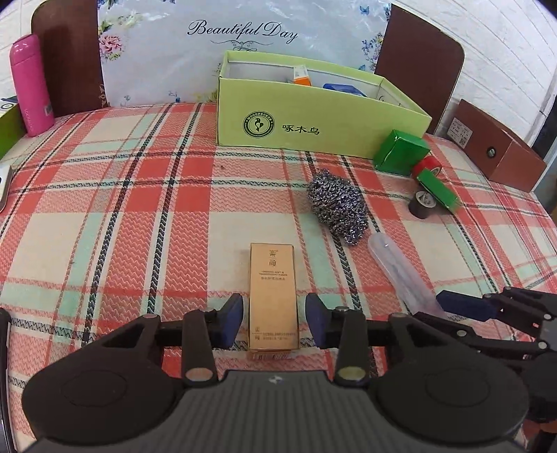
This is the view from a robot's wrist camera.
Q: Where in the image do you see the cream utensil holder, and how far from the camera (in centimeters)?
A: Not in this picture.
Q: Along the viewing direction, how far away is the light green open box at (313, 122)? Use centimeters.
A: ~28.1 cm.
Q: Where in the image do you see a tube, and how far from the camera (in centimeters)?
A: (400, 268), 22.0 cm
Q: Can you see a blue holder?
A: No.
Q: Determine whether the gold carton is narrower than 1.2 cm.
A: No.
